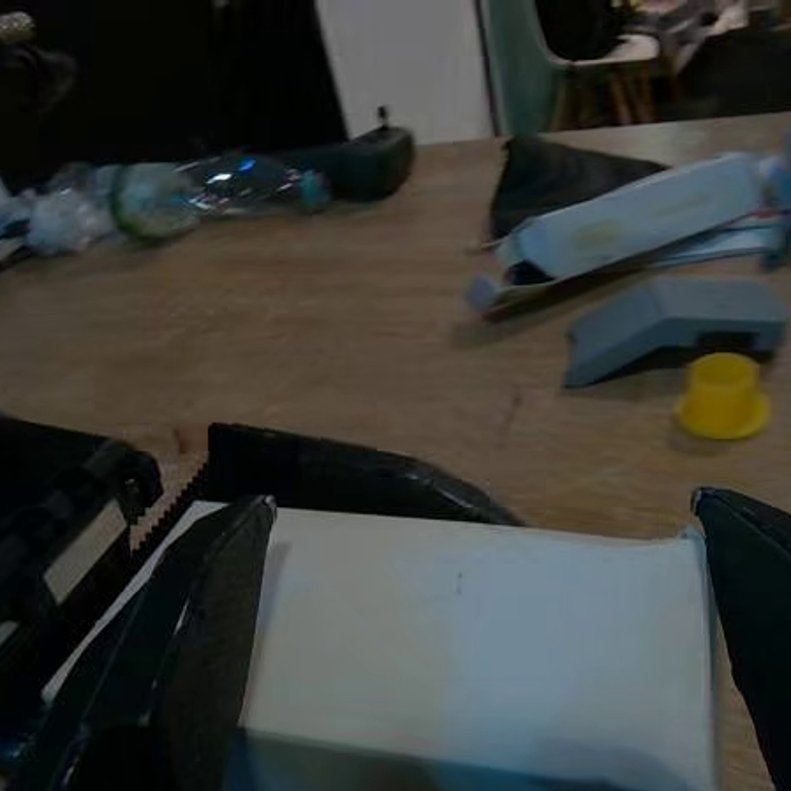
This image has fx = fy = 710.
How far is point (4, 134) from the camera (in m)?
0.113
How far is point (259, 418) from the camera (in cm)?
30.6
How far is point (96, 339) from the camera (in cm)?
43.3
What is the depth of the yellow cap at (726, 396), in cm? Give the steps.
Actual size ≈ 2.4 cm
Edge pixels: (686, 396), (763, 396)
Size in the image = 763 - 686 = 77 px
Distance = focal length · actual size / size in the image = 710 · 2.4 / 77 = 22.1 cm
